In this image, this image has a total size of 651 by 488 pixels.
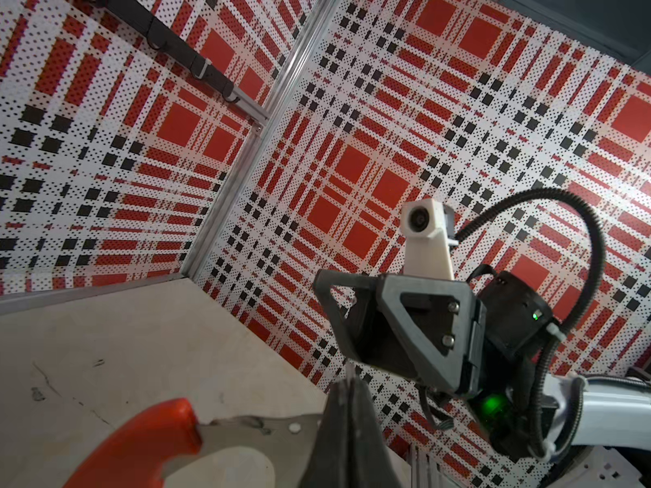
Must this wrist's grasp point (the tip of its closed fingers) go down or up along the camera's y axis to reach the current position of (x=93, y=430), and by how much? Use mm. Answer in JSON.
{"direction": "down", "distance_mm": 172}

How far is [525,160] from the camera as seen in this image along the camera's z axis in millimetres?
571

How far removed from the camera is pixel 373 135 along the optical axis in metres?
0.67

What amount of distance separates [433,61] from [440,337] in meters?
0.67

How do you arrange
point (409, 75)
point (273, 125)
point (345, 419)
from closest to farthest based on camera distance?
point (345, 419) < point (409, 75) < point (273, 125)

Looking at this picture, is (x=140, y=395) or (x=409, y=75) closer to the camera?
(x=140, y=395)

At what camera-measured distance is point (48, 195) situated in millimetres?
476

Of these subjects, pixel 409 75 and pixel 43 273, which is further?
pixel 409 75

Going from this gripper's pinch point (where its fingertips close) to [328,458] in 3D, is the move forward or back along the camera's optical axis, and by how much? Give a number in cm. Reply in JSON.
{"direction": "back", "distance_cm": 3.1}

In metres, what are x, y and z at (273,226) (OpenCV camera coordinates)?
(-0.136, -0.046, 0.766)

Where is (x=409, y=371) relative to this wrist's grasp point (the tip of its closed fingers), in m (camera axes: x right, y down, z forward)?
(0.048, 0.027, 0.080)

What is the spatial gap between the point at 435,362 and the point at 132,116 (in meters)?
0.58

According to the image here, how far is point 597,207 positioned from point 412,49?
20.78 inches

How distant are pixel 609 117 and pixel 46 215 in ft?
3.52

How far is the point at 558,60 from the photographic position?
21.39 inches

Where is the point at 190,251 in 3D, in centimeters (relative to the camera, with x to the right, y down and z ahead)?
(-37.1, 2.0, 80.2)

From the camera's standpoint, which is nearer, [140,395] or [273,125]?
[140,395]

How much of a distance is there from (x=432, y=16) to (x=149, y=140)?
0.67m

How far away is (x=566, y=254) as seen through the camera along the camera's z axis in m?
0.55

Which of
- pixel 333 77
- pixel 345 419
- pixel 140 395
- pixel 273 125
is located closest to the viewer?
pixel 345 419

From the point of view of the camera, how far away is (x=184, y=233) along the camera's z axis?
757 millimetres

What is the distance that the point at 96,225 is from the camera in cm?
56.5

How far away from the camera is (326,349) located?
0.73 m

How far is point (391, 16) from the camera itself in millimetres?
647

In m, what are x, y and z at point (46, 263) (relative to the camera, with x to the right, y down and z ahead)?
(-0.493, 0.032, 0.537)

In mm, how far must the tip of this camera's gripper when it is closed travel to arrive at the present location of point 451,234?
193

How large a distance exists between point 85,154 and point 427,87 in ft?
2.24
